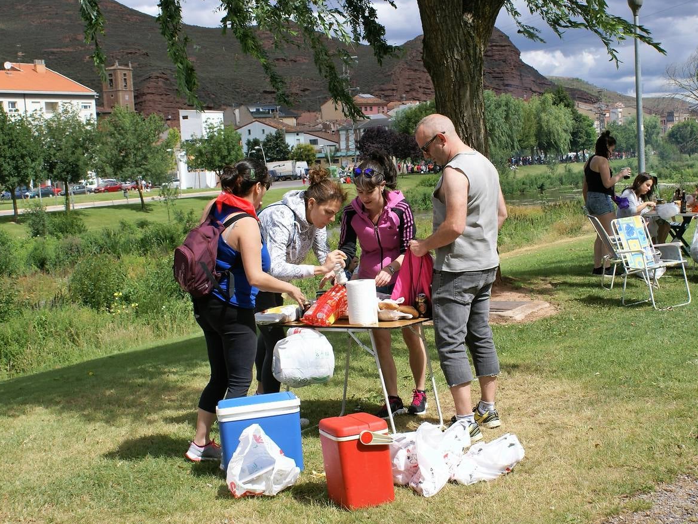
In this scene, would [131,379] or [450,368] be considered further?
[131,379]

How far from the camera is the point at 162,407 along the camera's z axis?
20.5 feet

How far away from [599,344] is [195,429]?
3.67 meters

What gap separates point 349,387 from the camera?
20.8 ft

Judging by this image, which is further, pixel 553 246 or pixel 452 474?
pixel 553 246

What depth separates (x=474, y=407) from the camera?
17.5 ft

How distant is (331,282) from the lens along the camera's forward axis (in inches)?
220

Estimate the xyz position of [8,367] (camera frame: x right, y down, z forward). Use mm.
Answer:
(-5596, 1736, 12375)

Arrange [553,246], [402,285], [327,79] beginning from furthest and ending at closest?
[553,246] → [327,79] → [402,285]

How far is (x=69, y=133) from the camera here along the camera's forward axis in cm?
5238

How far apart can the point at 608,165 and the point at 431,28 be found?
3160mm

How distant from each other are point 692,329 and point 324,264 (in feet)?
12.6

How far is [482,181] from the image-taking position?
14.4 ft

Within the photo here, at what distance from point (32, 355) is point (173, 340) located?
2.65 m

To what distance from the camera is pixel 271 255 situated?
4941 mm

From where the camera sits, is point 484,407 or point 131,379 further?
point 131,379

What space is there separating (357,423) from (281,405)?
0.55 meters

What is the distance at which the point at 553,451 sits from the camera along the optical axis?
4310 millimetres

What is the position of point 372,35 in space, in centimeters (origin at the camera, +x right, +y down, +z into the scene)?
(32, -309, 1015)

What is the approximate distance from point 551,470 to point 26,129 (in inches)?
2016

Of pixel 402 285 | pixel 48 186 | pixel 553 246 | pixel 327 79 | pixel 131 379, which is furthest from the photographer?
pixel 48 186

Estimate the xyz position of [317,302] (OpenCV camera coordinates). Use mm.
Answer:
(-203, 261, 4741)

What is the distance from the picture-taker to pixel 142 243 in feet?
114
